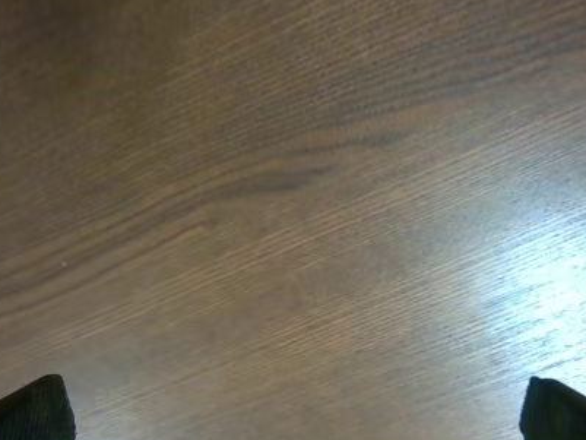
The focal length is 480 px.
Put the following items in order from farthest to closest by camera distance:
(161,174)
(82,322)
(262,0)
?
(82,322) → (161,174) → (262,0)

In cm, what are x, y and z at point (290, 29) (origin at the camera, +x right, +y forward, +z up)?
(-0.1, 21.7, 8.6)

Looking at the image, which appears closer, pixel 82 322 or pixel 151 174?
pixel 151 174

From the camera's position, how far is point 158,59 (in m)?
0.221

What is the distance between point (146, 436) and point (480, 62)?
0.268 m

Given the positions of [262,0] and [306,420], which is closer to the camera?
[262,0]

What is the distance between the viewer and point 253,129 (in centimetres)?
22.8

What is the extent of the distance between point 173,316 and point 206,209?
2.45 inches

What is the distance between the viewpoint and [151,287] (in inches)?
9.83

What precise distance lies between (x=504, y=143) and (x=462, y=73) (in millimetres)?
40

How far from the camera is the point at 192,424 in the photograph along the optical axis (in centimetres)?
27.1

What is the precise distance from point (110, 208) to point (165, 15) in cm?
9.6

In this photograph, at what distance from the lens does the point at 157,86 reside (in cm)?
22.4

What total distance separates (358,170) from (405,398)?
13.2cm

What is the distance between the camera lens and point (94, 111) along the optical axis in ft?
0.747

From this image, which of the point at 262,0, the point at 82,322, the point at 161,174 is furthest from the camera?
the point at 82,322

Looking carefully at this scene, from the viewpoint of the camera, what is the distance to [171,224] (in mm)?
241

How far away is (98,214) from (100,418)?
122 mm

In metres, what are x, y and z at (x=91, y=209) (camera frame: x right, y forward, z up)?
(-0.101, 0.240, 0.005)

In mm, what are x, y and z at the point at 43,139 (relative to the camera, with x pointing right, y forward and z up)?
(-121, 231, 39)

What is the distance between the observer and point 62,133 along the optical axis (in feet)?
0.757

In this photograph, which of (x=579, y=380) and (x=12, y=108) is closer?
(x=12, y=108)

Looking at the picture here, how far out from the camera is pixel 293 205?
237mm
